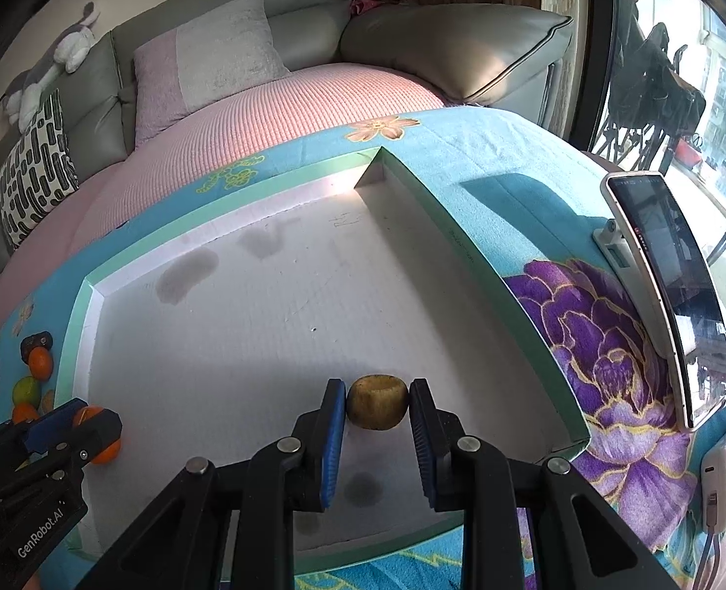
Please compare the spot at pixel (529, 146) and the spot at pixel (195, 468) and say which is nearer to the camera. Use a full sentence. Between the spot at pixel (195, 468) and the spot at pixel (529, 146), the nearer to the camera turns out to be the spot at pixel (195, 468).
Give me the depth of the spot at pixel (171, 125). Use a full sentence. The spot at pixel (171, 125) appears at a camera distance of 519 millimetres.
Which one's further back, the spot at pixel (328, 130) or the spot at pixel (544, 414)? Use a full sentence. For the spot at pixel (328, 130) versus the spot at pixel (544, 414), the deeper object is the spot at pixel (328, 130).
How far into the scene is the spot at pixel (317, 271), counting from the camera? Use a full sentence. The camera depth at the spot at pixel (317, 271) is 187 millimetres.
